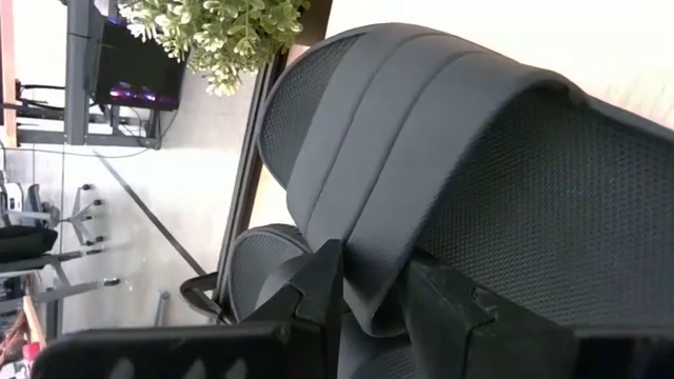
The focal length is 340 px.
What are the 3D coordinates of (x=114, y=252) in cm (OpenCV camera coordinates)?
(-214.1, 56.3, 320.8)

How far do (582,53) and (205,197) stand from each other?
2200 mm

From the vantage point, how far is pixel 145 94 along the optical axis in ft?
7.16

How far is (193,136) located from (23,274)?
2684mm

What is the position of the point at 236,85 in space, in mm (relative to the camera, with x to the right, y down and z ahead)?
(-84, -87, 277)

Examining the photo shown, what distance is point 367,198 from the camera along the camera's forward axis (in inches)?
3.98

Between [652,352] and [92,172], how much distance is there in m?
4.31

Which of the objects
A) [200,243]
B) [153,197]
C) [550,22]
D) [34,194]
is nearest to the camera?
[550,22]

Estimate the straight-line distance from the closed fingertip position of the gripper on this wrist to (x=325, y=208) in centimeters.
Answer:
2.1

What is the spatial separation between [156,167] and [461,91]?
287.1 centimetres

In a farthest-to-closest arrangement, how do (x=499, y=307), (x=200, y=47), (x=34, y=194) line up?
1. (x=34, y=194)
2. (x=200, y=47)
3. (x=499, y=307)

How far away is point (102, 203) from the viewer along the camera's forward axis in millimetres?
3338

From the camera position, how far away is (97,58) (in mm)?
1938

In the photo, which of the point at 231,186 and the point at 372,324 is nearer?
the point at 372,324

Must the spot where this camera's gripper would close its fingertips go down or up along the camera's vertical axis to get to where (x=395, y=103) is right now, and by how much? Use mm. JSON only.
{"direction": "up", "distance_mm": 45}

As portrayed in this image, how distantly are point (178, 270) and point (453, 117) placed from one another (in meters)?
2.70

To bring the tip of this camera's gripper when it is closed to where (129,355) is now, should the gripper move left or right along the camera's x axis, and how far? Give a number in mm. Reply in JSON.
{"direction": "left", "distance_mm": 32}

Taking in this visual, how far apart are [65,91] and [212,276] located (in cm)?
215.3

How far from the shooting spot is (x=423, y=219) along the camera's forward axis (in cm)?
8.8

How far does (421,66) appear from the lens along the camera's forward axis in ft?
0.31

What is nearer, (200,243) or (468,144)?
(468,144)

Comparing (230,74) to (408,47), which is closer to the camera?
(408,47)

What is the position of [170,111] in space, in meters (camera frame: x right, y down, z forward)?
(-1.162, -0.562, 2.323)

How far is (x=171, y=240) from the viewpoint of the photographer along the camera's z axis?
248.9 centimetres

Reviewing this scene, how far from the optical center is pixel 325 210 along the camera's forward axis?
11.4 cm

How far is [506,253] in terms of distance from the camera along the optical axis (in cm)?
12.0

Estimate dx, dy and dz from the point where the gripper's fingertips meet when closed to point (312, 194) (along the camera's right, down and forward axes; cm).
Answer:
(-2.0, -1.9, 1.0)
